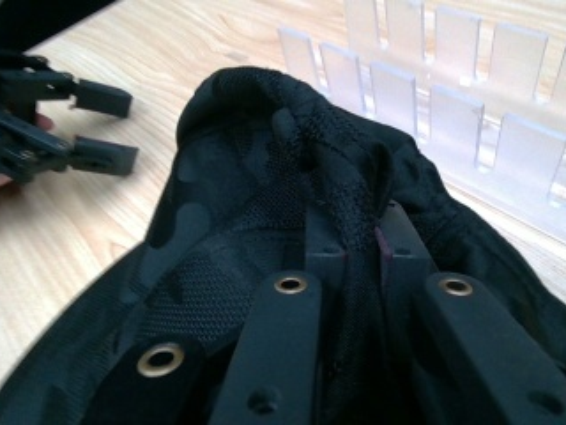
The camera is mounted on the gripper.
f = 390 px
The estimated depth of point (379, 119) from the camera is 23.3 centimeters.
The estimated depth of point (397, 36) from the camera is 28.5 centimeters.
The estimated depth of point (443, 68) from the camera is 25.9 centimeters.
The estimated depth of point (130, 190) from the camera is 28.9 centimeters.
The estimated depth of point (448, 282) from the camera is 7.2 centimeters.
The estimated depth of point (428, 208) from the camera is 11.7 centimeters.
